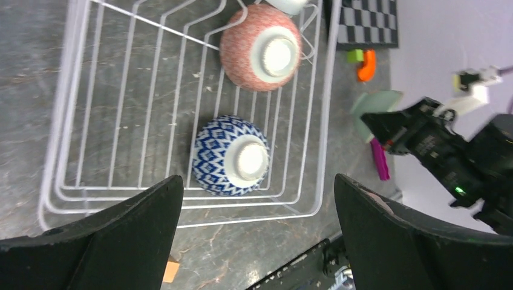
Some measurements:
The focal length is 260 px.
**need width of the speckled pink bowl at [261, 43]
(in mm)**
98 mm

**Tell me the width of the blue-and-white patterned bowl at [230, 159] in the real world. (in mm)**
99 mm

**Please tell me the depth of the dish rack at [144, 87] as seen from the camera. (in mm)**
319 mm

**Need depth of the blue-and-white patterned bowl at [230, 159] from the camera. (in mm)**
320 mm

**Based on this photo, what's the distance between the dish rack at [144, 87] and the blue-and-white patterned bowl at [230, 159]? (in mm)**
138 mm

